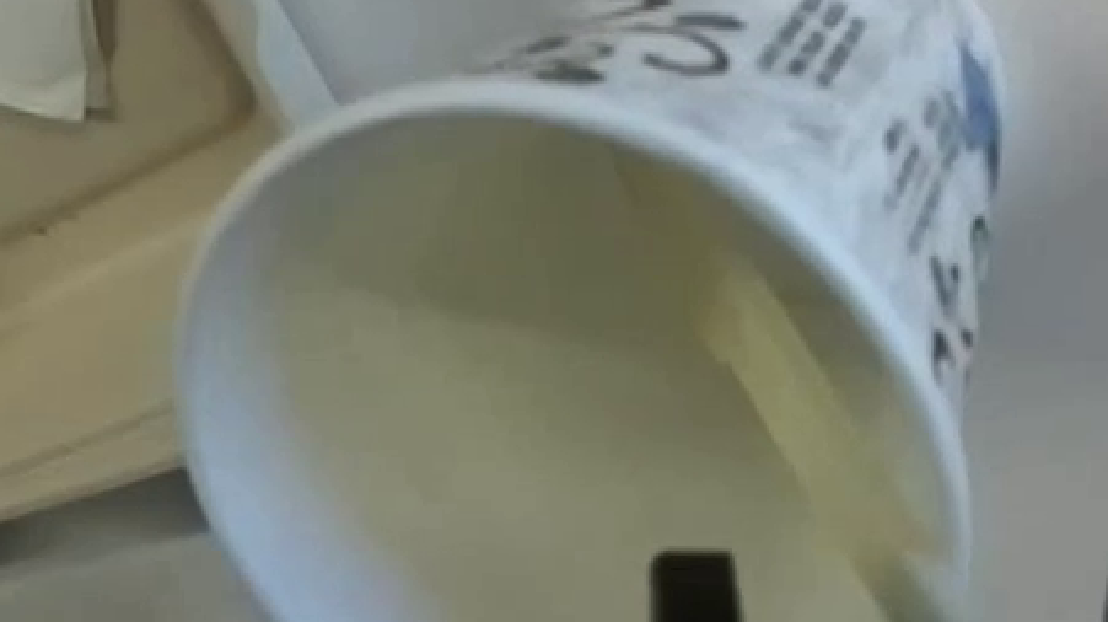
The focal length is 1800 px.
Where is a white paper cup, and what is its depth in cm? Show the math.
Location: (821, 77)
Opposite edges: (180, 387), (973, 345)
Apparent size = sqrt((973 - 180)**2 + (387 - 345)**2) = 794 px
Real size ~ 8.6 cm
Distance = focal length * real size / apparent size = 1800 * 8.6 / 794 = 19.5 cm
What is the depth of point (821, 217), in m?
0.17
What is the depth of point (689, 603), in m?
0.15
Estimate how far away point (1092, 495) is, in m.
0.30
